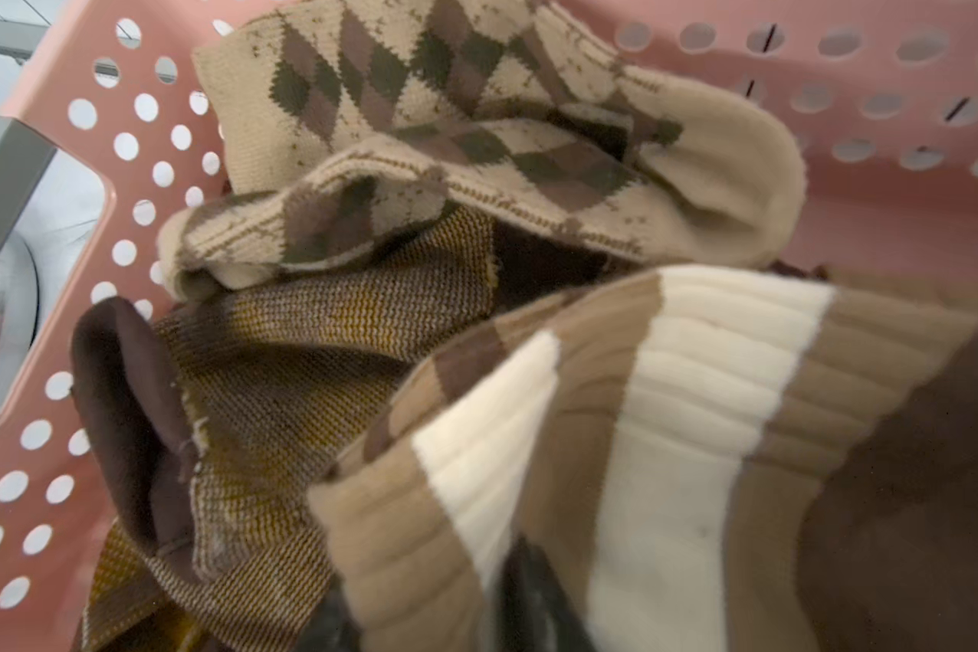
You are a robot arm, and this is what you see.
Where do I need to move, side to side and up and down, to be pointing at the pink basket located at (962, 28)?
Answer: right: 10.4 centimetres, up: 8.5 centimetres
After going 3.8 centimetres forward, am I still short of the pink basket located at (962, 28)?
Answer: yes
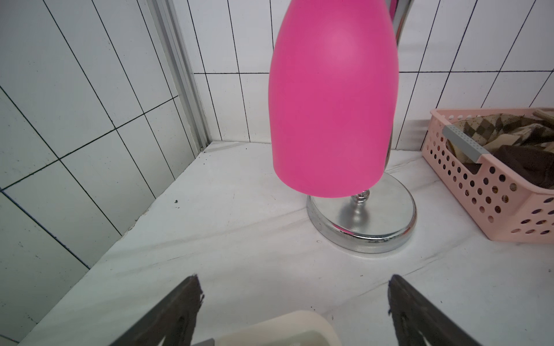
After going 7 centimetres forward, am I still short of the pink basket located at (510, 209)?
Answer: yes
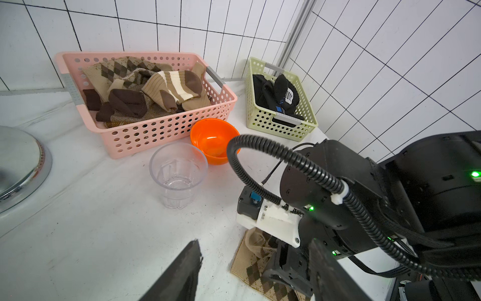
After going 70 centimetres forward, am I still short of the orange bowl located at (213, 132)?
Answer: no
